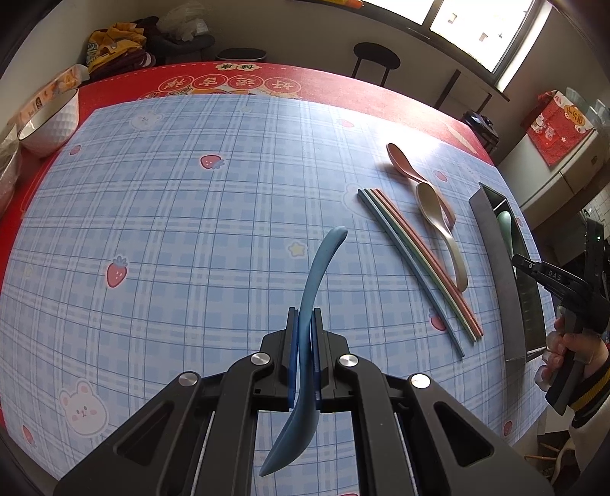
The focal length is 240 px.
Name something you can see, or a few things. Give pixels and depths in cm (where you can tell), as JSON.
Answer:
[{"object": "white bowl", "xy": [50, 122]}, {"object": "blue spoon", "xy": [319, 267], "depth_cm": 13.1}]

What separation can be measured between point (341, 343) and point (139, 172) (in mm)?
279

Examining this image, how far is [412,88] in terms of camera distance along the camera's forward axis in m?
1.04

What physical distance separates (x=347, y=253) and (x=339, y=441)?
17.3 centimetres

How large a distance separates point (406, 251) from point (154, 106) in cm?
44.1

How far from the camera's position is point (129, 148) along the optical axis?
0.23m

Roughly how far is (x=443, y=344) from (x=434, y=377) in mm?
37

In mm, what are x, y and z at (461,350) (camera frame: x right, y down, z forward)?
(171, 104, 197)

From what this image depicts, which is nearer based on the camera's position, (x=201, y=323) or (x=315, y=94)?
(x=201, y=323)

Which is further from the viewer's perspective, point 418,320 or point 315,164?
point 315,164

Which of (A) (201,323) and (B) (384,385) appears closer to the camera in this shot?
(B) (384,385)

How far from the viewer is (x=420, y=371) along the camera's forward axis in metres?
0.18

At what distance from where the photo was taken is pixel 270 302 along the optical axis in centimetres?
18.8

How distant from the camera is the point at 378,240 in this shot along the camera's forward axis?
24.0 cm

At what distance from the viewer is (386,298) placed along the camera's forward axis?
0.693 feet

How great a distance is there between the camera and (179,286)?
0.18 metres

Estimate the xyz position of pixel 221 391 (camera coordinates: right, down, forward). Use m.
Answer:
(-0.025, 0.043, 0.061)

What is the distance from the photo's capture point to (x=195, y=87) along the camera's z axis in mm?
323
